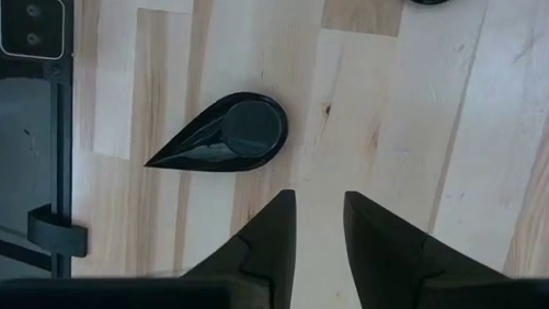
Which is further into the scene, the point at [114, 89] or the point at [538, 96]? The point at [114, 89]
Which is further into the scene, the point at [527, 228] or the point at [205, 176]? The point at [205, 176]
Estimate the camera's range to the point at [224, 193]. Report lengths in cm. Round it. Approximately 26 centimeters
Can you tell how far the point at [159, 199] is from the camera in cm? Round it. Approximately 27 centimeters
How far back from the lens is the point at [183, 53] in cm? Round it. Approximately 25 centimeters
